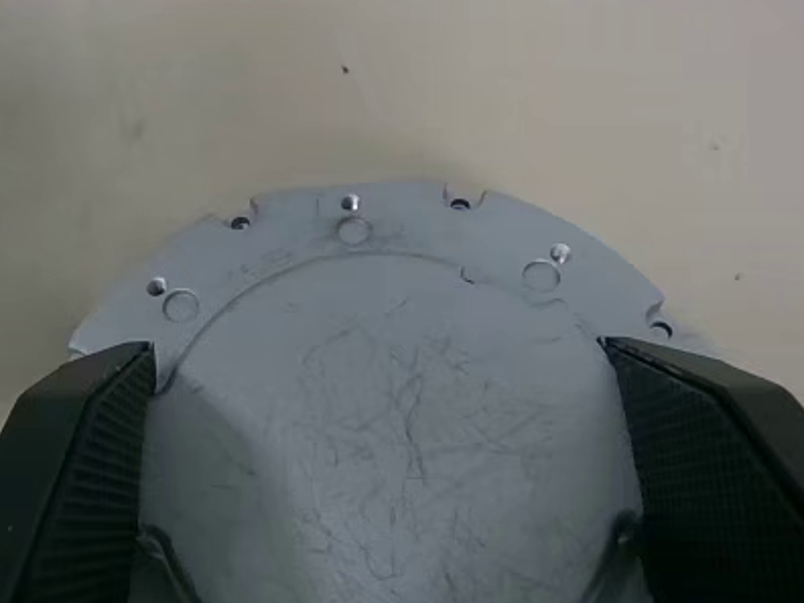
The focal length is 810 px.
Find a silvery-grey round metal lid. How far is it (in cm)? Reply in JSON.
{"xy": [388, 474], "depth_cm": 8.8}
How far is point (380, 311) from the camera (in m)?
0.098
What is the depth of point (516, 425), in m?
0.090
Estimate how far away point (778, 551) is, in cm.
6.4
